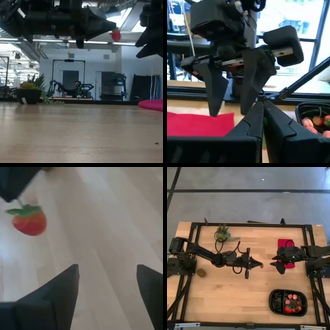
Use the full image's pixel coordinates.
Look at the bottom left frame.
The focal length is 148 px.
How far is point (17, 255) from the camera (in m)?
0.358
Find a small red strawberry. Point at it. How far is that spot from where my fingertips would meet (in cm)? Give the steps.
Where the fingertips would meet: pixel (110, 273), depth ≈ 10.9 cm
Small red strawberry: pixel (30, 222), depth ≈ 12.1 cm
Forward = object depth − fingertip depth = 12.1 − 10.9 = 1.2 cm
Right of the fingertips ≈ -6.5 cm
Down from the fingertips ≈ -4.0 cm
Straight-line distance = √(forward² + right² + down²) = √(1.2² + (-6.5)² + (-4.0)²) = 7.7 cm
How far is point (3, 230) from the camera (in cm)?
41.9
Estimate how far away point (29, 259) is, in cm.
33.7
